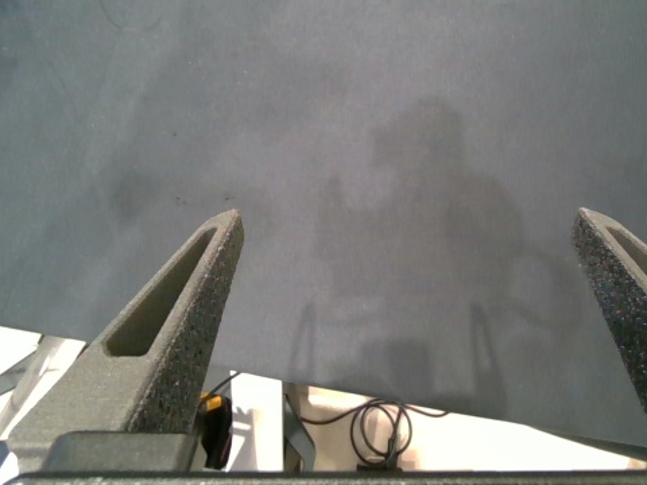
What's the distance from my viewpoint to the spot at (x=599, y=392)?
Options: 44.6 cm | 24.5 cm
24.5 cm
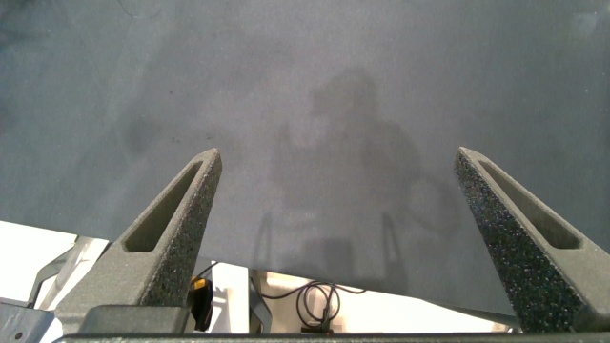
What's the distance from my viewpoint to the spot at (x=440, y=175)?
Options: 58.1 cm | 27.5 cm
27.5 cm
